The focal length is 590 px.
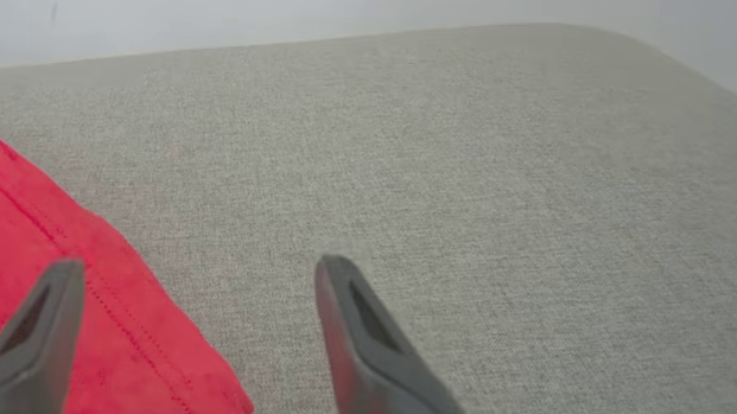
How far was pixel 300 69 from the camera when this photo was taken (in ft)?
1.24

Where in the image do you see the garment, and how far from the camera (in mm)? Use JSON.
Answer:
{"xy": [94, 374], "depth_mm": 159}

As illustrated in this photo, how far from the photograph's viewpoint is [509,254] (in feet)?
0.78

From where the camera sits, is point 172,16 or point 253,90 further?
point 172,16

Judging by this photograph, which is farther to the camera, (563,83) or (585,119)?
(563,83)

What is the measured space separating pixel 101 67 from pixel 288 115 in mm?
162

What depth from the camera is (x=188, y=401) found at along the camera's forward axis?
0.508ft

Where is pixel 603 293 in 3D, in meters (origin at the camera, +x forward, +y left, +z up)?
(0.225, -0.080, -0.031)

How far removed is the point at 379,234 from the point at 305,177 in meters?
0.05

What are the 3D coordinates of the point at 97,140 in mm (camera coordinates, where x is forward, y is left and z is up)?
(279, 137, 36)

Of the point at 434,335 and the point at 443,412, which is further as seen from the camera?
the point at 434,335

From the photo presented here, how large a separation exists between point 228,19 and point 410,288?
446 mm

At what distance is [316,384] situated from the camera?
17.7 cm

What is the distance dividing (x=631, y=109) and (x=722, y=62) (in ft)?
1.48

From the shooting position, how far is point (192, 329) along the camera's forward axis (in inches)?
6.98

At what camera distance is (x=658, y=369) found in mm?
201

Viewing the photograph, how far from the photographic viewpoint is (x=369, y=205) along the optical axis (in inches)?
9.90

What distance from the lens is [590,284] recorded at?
0.23 metres
